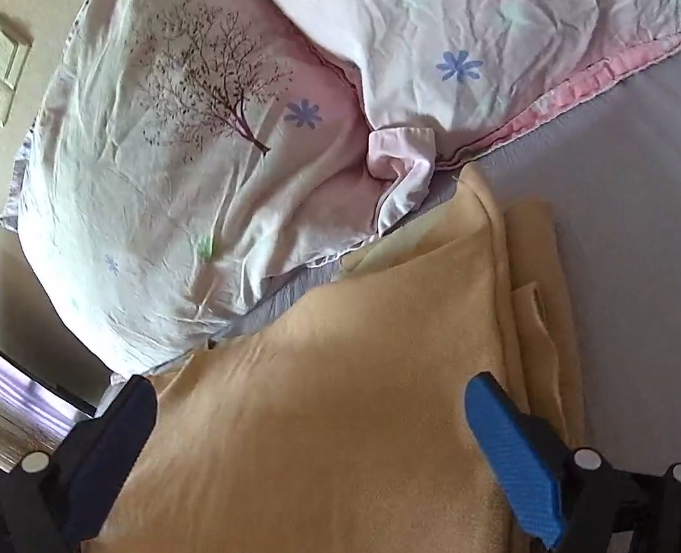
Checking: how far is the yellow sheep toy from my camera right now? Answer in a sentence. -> I'd need a view that shows the yellow sheep toy, and this one doesn't.
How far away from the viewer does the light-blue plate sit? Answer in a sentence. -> I can't find the light-blue plate in this picture.
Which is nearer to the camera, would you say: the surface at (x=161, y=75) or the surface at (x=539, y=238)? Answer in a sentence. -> That's the surface at (x=539, y=238).
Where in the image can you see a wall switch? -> (x=2, y=71)
